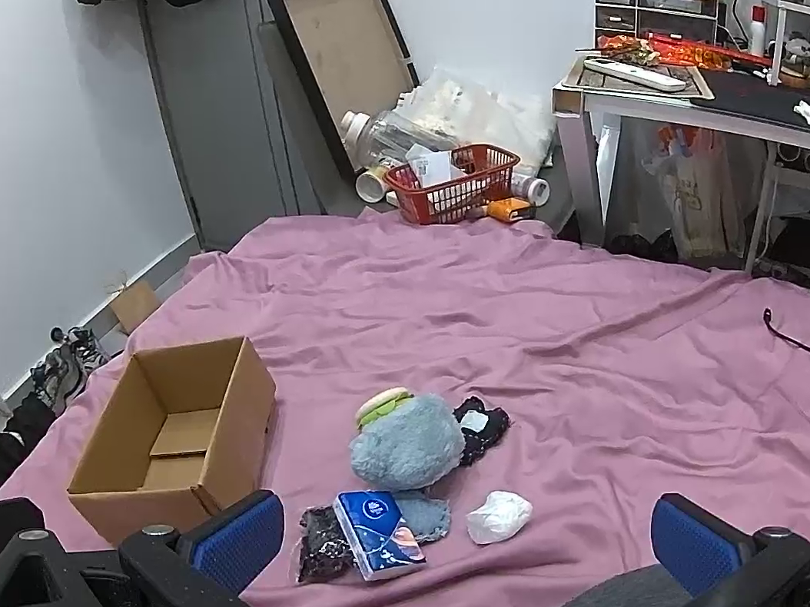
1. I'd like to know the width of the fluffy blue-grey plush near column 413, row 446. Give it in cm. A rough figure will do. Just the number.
9
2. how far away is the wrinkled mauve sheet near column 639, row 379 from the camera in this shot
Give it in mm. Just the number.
568
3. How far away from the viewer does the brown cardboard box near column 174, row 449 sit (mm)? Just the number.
553
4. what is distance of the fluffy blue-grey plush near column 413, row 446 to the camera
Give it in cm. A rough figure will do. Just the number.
44
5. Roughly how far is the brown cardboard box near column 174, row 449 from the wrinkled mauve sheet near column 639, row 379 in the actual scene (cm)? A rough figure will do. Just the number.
49
